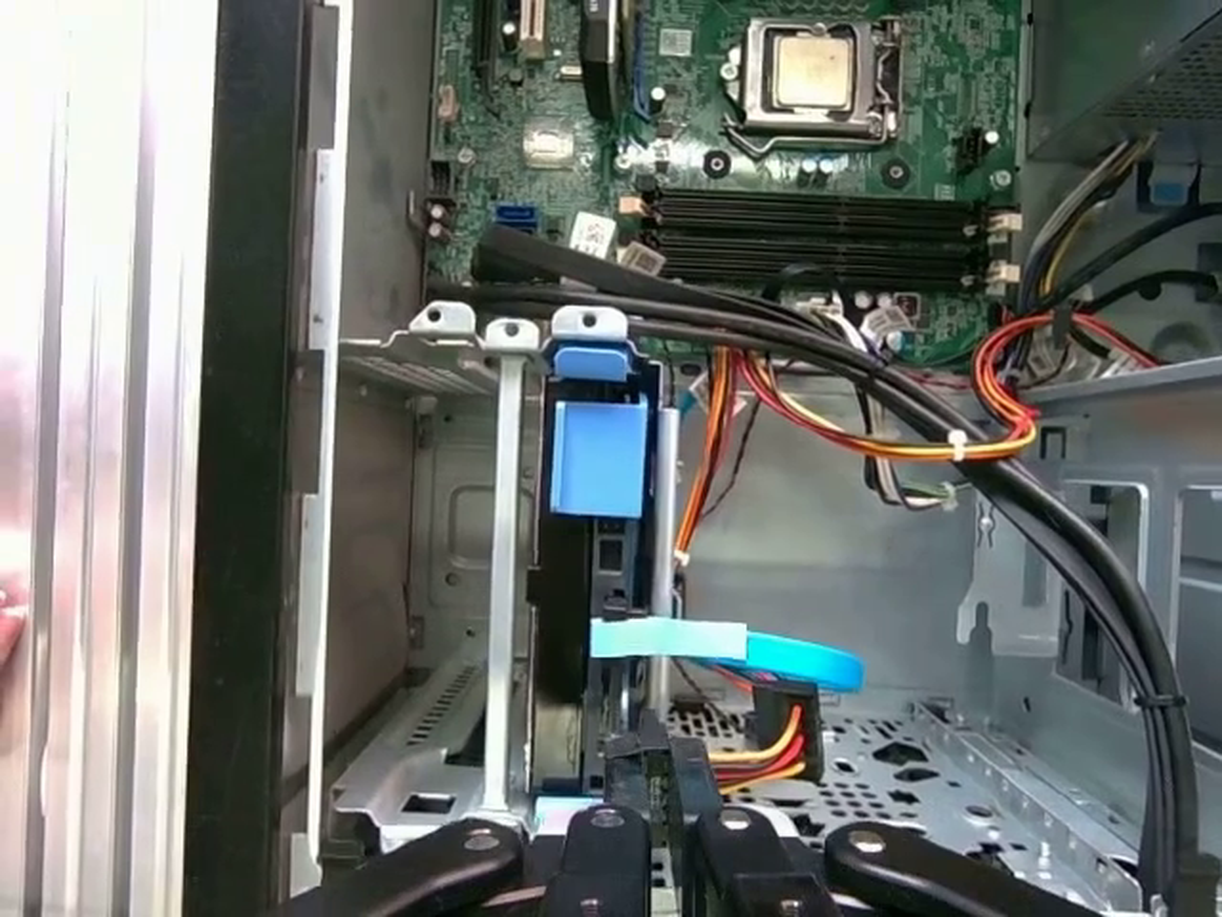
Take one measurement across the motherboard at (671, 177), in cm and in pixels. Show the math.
Physical size ≈ 24.2 cm
Edge pixels: (433, 173), (1015, 184)
Size in the image = √((1015 − 433)² + (184 − 173)²) = 582 px
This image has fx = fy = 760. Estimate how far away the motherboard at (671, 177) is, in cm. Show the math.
Distance = focal length × physical size ÷ size in the image = 760 × 24.2 ÷ 582 = 31.6 cm
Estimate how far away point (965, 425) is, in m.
0.24
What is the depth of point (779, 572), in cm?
33.0
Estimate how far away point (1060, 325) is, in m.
0.27
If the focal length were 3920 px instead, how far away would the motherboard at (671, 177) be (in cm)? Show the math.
Distance = focal length × physical size ÷ size in the image = 3920 × 24.2 ÷ 582 = 163.0 cm
